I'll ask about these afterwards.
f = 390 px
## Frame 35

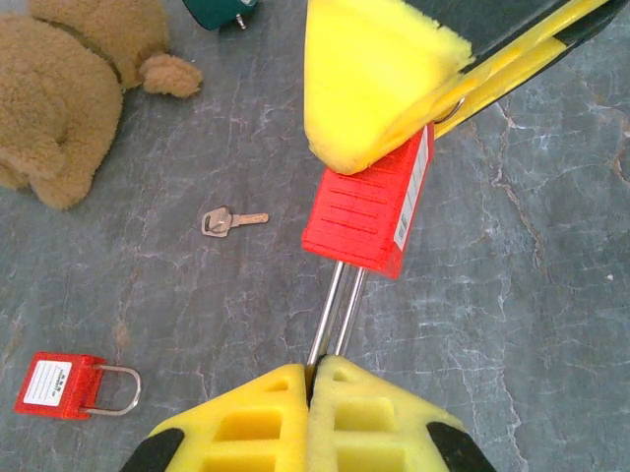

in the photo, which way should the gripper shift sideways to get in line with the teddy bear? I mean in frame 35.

Left.

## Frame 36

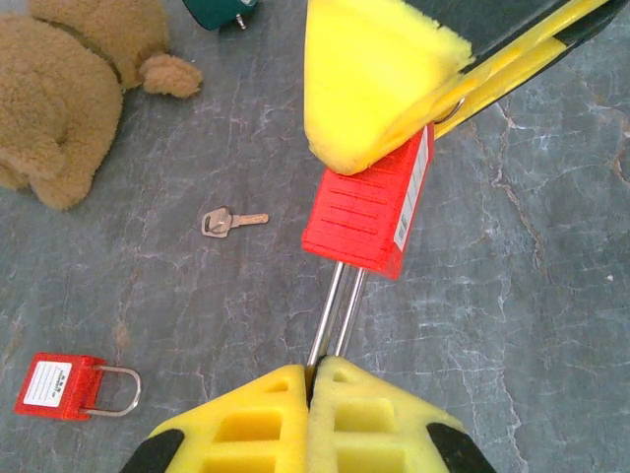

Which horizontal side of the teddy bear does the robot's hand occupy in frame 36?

Right.

